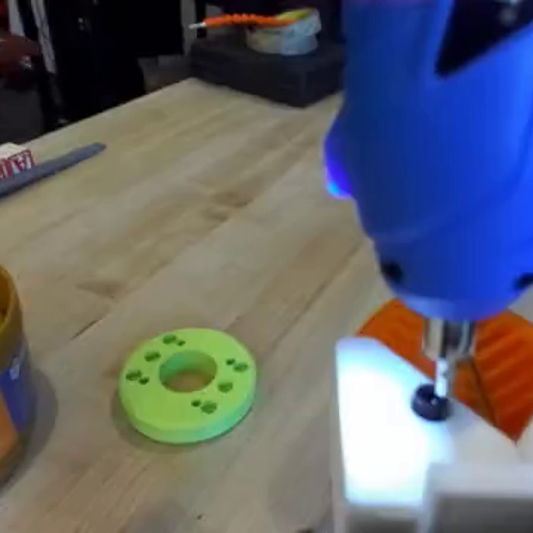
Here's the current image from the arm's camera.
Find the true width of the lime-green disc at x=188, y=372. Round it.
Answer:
9 cm
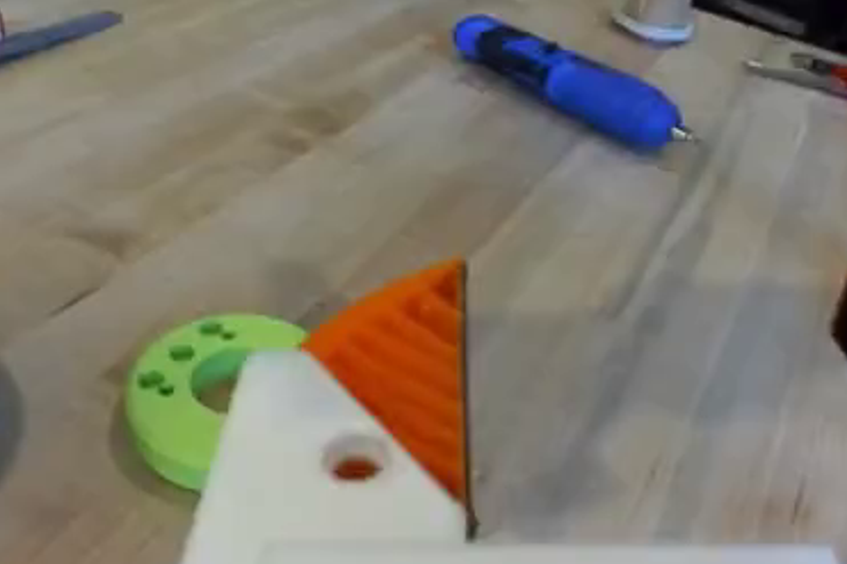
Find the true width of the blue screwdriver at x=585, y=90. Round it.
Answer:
4 cm
